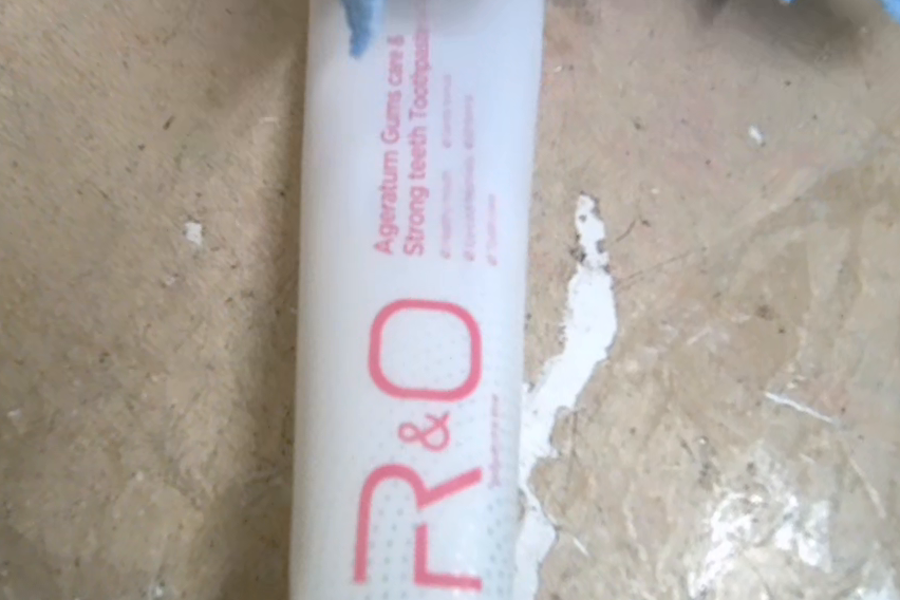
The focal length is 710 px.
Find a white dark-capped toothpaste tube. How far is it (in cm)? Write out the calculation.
Location: (419, 119)
Edges: (297, 388), (520, 398)
Size in the image = sqrt((520 - 297)^2 + (398 - 388)^2) = 223 px
Real size ≈ 3.2 cm
Distance from the camera = focal length * real size / size in the image = 710 * 3.2 / 223 = 10.2 cm
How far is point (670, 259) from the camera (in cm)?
13.2
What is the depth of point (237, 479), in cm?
11.6
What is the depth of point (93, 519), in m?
0.113
